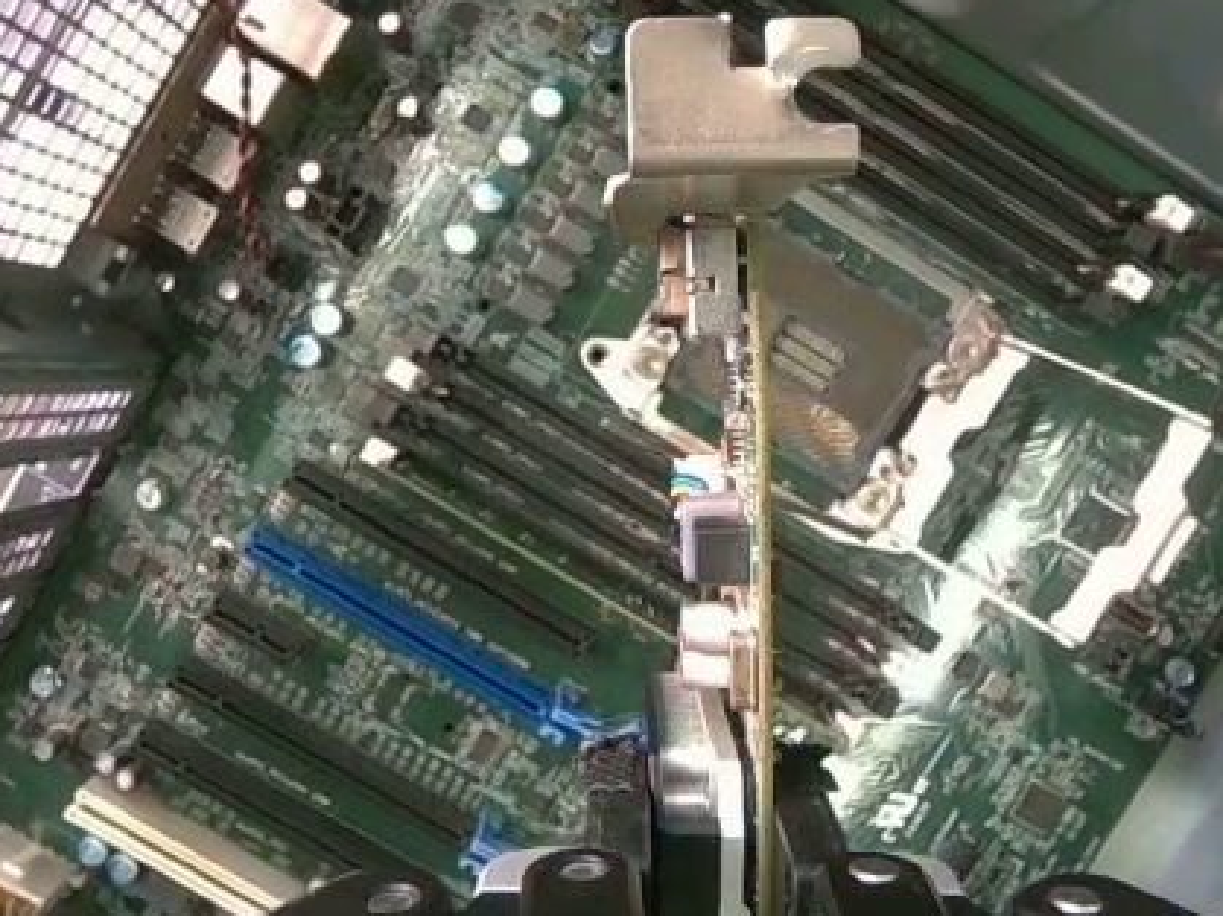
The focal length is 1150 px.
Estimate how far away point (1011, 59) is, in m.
0.297
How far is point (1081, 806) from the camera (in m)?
0.316
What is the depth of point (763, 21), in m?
0.297
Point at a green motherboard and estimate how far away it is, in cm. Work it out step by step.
Pixel: (366, 579)
Edges: (173, 276), (1130, 795)
Size in pixels = √((1130 - 173)² + (795 - 276)²) = 1089 px
Physical size ≈ 29.3 cm
Distance from the camera = focal length · physical size / size in pixels = 1150 · 29.3 / 1089 = 30.9 cm
